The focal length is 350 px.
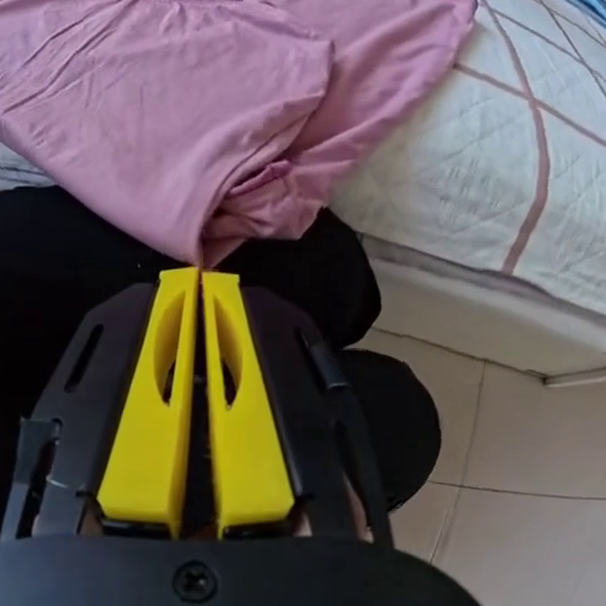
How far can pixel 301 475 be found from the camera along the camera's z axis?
0.216 ft

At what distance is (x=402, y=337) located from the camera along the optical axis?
0.852 meters

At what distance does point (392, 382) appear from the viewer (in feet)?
0.807

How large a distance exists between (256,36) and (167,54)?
7.3 centimetres

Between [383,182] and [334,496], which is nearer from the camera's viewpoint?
[334,496]

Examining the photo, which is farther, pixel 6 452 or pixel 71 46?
pixel 71 46

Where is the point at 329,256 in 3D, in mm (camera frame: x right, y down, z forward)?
(20, -33, 253)

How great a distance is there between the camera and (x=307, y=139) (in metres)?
0.243

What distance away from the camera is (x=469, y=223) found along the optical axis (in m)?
0.294

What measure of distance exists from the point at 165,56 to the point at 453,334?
737 millimetres

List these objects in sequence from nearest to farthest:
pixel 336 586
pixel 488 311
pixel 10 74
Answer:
pixel 336 586, pixel 10 74, pixel 488 311

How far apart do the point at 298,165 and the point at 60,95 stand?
213 mm

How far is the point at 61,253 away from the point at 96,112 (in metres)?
0.124

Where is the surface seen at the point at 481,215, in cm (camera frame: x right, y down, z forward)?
(15.7, -7.4, 28.8)

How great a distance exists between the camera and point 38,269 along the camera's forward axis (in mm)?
197

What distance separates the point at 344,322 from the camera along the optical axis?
26.0cm

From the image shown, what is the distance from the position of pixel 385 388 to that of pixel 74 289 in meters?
0.226

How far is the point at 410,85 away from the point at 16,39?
0.375 m

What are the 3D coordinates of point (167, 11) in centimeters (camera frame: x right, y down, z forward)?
(-10.0, -26.5, 23.9)

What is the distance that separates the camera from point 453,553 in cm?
73.9

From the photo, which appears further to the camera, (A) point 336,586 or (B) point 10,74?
(B) point 10,74

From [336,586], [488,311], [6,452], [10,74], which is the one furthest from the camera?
[488,311]

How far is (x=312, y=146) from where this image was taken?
0.240 meters
